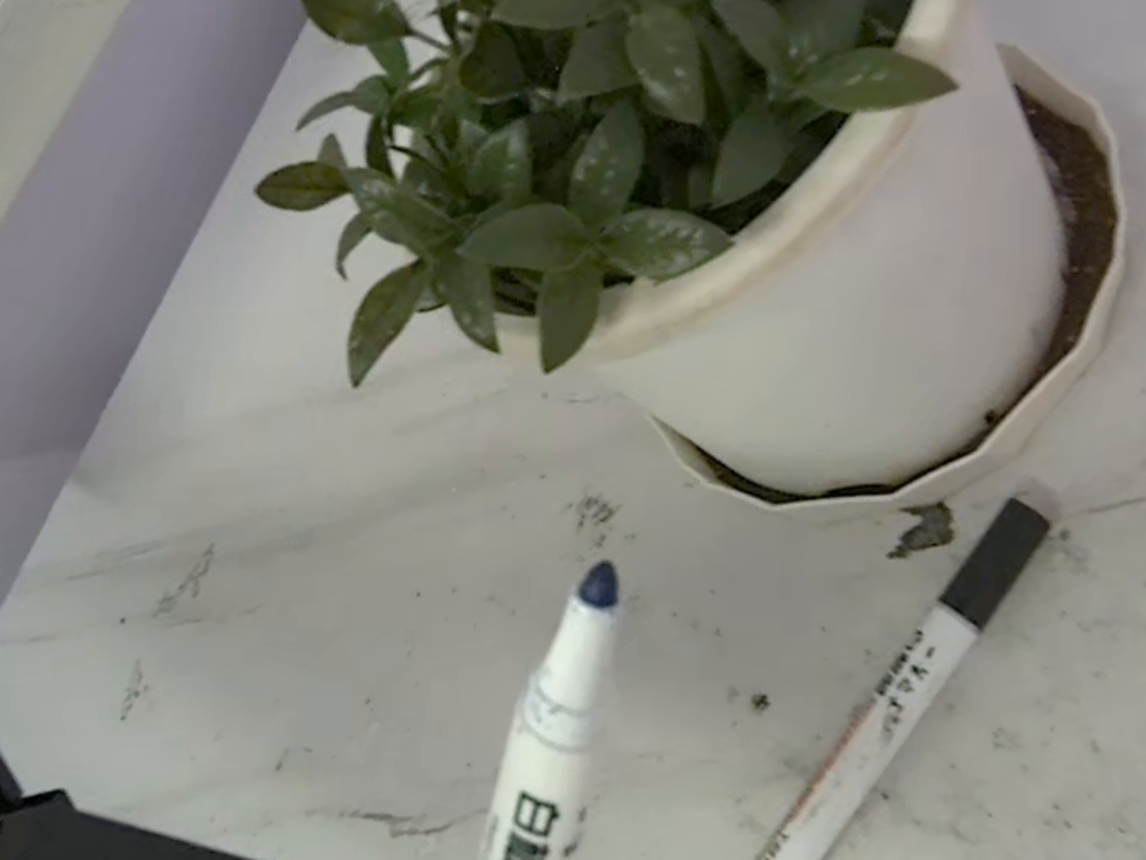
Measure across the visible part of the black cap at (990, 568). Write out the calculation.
Actual size ~ 3.5 cm
Edge pixels: (958, 617), (1032, 507)
Apparent size = sqrt((1032 - 958)**2 + (617 - 507)**2) = 133 px
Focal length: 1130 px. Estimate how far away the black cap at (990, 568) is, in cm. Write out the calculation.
Depth = focal length * actual size / apparent size = 1130 * 3.5 / 133 = 29.7 cm
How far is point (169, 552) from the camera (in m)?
0.588
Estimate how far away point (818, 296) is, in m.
0.257
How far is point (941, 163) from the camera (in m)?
0.257
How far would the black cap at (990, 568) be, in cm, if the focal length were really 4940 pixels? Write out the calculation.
Depth = focal length * actual size / apparent size = 4940 * 3.5 / 133 = 130.0 cm
